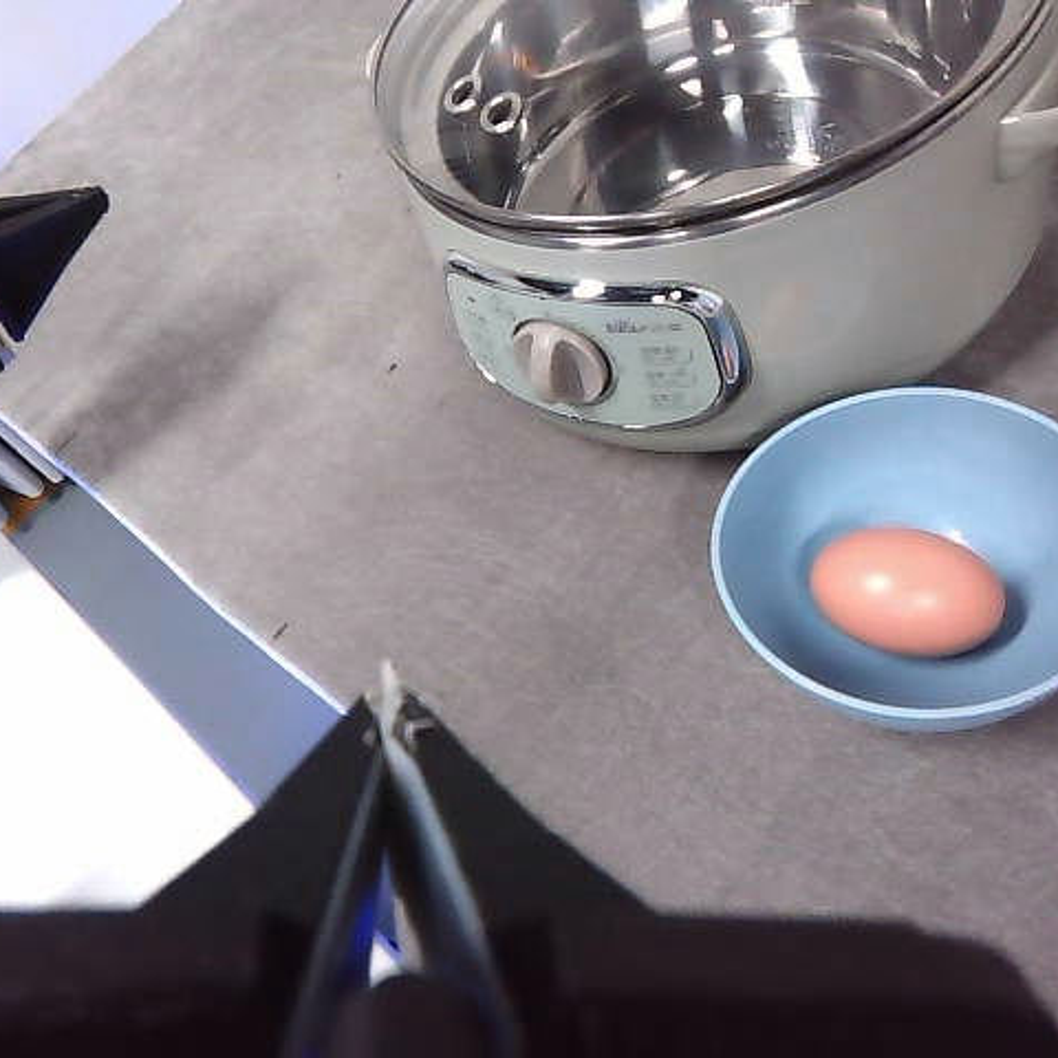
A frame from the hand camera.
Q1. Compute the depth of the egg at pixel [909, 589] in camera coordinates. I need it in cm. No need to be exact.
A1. 32 cm.

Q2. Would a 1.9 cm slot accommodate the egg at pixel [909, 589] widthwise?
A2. No.

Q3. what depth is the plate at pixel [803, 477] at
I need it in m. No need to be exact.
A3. 0.36 m.

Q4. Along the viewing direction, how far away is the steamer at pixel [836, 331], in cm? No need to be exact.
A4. 34 cm.

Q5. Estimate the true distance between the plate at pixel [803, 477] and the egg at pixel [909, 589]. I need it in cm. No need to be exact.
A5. 5 cm.

